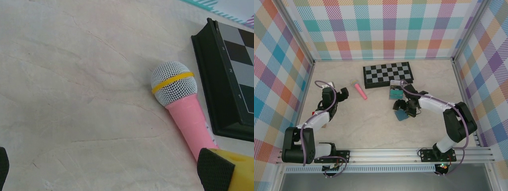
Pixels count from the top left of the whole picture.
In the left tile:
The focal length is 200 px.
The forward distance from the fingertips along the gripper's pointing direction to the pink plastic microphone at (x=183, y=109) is 0.112 m.
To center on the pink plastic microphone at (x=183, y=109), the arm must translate right.
